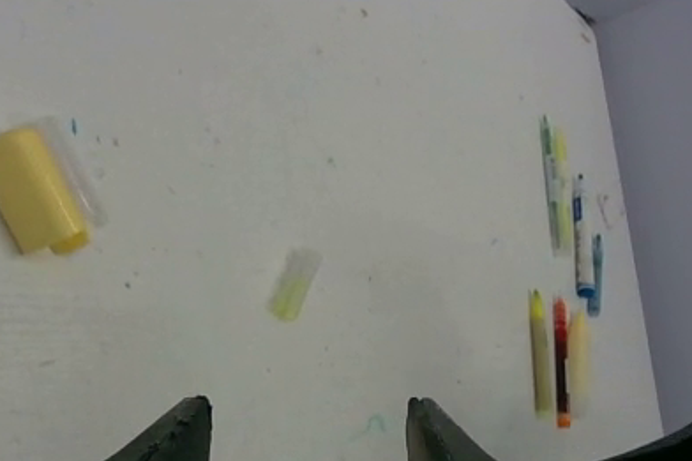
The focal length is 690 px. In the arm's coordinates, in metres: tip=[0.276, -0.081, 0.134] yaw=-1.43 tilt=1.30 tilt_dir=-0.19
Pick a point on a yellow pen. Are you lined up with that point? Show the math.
Yellow pen: pixel (539, 332)
Where the gripper would land if lowered straight down: (28, 439)
Offset right in the image ≈ 0.411 m
Offset up in the image ≈ 0.116 m
Image right, in the arm's axes = (cos(yaw), sin(yaw)) = (cos(-1.43), sin(-1.43)) = (0.140, -0.990)
Image up, in the arm's axes = (-sin(yaw), cos(yaw)) = (0.990, 0.140)
Move = offset right × image right + offset up × image up = 0.411 × (0.140, -0.990) + 0.116 × (0.990, 0.140) = (0.172, -0.391) m
Goal = tip + move = (0.276, -0.081) + (0.172, -0.391) = (0.448, -0.472) m
Length of the move = √(0.172² + (-0.391)²) = 0.427 m
Lined up (within 0.02 m)? 0.427 ≥ 0.02, so no
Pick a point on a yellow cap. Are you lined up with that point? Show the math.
Yellow cap: pixel (20, 173)
Where the gripper would land if lowered straight down: (28, 439)
Offset right in the image ≈ -0.023 m
Offset up in the image ≈ 0.084 m
Image right, in the arm's axes = (cos(yaw), sin(yaw)) = (cos(-1.43), sin(-1.43)) = (0.140, -0.990)
Image up, in the arm's axes = (-sin(yaw), cos(yaw)) = (0.990, 0.140)
Move = offset right × image right + offset up × image up = -0.023 × (0.140, -0.990) + 0.084 × (0.990, 0.140) = (0.080, 0.035) m
Goal = tip + move = (0.276, -0.081) + (0.080, 0.035) = (0.356, -0.046) m
Length of the move = √(0.080² + 0.035²) = 0.087 m
Lined up (within 0.02 m)? 0.087 ≥ 0.02, so no
